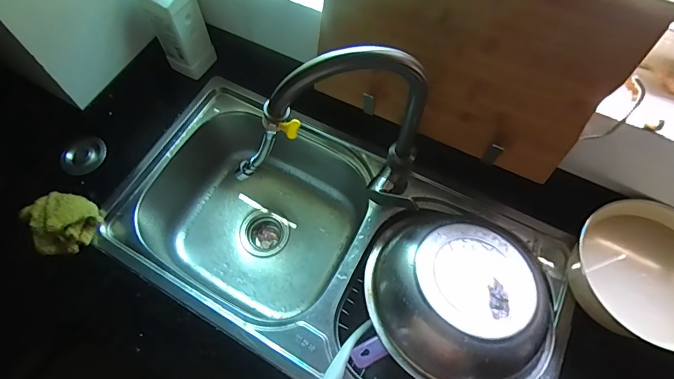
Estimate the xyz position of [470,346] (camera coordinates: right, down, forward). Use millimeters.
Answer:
(169, 200, 557)

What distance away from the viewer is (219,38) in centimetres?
81.9

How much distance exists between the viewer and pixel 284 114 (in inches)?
18.59

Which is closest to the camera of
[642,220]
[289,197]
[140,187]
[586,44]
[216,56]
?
[586,44]

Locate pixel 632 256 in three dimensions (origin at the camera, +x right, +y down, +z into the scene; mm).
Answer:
(425, 95, 637)

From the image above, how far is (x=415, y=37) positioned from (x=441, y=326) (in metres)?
0.391

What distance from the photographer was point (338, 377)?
60.2 centimetres

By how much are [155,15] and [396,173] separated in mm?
519

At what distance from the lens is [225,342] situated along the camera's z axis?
2.102 ft

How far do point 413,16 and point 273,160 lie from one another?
0.533 metres

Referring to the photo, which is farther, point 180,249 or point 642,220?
point 180,249

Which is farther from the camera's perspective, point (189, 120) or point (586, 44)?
point (189, 120)

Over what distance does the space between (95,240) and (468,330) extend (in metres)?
0.628

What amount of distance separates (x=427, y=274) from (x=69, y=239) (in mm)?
600

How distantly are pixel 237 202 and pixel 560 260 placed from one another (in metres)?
0.653

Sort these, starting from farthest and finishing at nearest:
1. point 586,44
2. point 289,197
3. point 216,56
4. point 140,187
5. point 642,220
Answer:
point 289,197 → point 216,56 → point 140,187 → point 642,220 → point 586,44

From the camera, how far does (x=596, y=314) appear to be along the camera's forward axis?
0.643m

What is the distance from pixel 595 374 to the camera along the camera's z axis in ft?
2.033

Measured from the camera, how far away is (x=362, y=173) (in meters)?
0.769

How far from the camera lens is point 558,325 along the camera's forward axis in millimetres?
666

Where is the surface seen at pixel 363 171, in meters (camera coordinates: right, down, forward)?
(0.047, -0.036, 0.771)

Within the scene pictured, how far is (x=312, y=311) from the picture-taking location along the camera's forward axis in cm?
68.1
